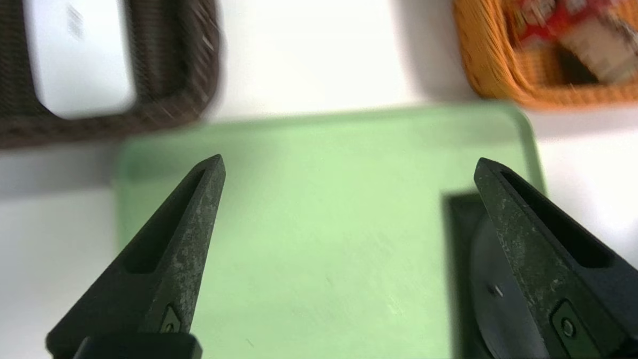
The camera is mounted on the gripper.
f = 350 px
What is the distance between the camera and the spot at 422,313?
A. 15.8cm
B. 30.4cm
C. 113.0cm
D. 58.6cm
B
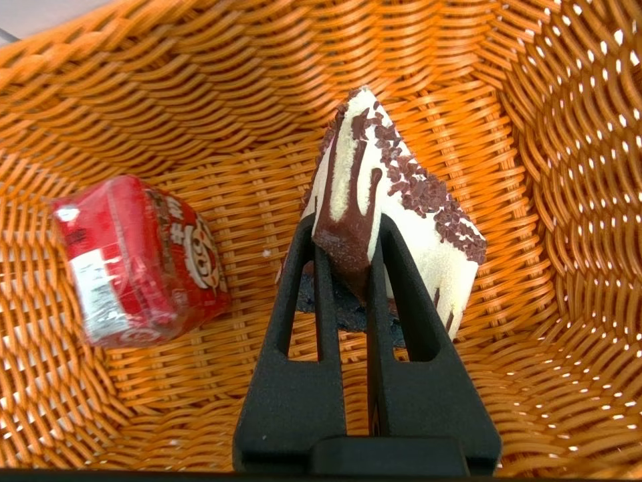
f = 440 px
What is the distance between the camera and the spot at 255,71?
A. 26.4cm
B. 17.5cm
B
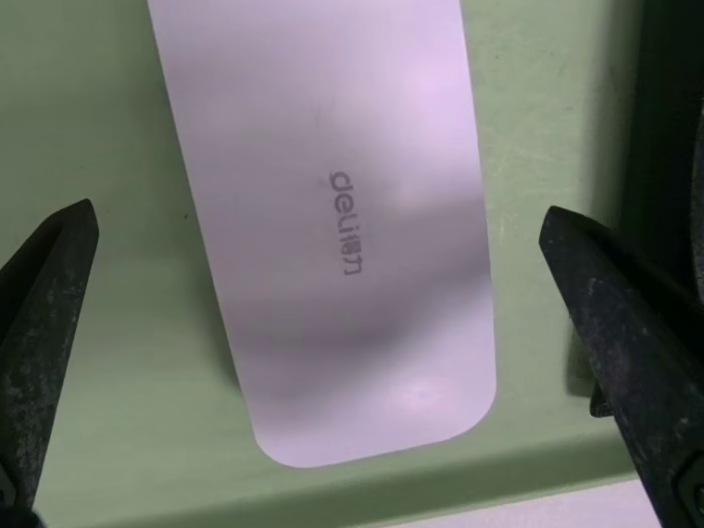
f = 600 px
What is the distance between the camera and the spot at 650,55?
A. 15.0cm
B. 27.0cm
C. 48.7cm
A
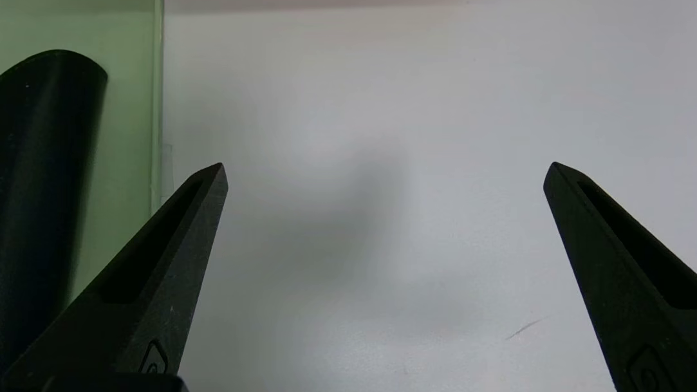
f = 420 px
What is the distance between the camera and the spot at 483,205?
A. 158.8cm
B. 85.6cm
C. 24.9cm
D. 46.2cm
C
